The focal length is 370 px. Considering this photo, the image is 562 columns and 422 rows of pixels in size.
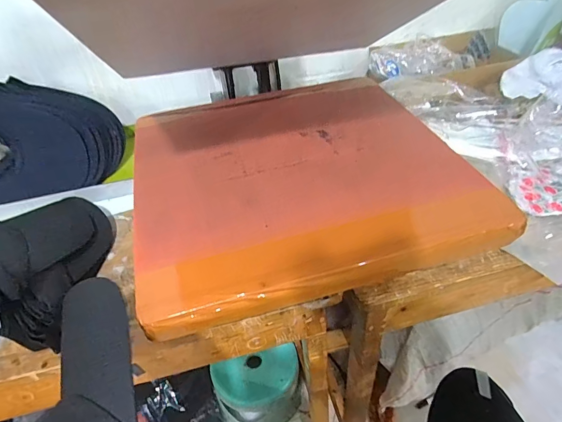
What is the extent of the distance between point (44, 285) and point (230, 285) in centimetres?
28.1

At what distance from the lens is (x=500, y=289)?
0.549 meters

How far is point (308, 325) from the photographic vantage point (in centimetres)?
53.0

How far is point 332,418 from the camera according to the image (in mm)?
1015

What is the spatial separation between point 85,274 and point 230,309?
0.305 meters

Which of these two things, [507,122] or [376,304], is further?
[507,122]

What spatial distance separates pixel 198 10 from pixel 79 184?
0.384 meters

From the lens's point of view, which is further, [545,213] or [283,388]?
[283,388]

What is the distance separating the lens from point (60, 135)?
650 millimetres

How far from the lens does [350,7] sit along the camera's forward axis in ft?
1.900

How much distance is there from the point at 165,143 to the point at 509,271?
50.2 centimetres

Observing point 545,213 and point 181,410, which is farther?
point 181,410

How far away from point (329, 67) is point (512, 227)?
614 mm

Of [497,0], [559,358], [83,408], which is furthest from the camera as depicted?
[559,358]

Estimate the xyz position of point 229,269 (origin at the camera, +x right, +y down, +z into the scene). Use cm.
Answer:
(-4.7, 5.5, 33.8)

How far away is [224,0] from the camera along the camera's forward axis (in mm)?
663

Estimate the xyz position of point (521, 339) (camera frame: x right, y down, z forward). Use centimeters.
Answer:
(73.7, 39.2, 109.3)

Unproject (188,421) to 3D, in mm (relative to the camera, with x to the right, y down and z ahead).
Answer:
(-248, 566, 962)

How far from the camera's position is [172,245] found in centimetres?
35.7

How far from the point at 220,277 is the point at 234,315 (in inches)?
1.61

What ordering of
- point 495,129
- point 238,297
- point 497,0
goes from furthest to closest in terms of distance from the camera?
1. point 497,0
2. point 495,129
3. point 238,297

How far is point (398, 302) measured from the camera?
0.466m

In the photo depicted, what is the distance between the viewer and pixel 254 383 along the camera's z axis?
2.953 feet
